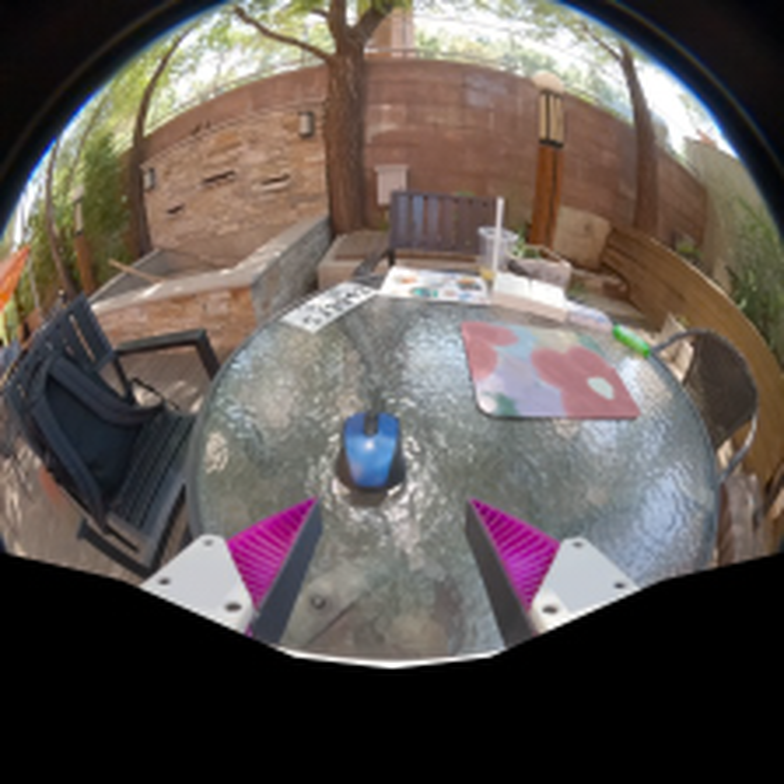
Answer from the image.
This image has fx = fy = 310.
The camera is 24.3 cm above the table.
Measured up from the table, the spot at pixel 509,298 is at 1.6 cm.
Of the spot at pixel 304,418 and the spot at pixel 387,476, the spot at pixel 387,476 is higher.
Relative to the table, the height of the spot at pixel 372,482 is 1.8 cm.
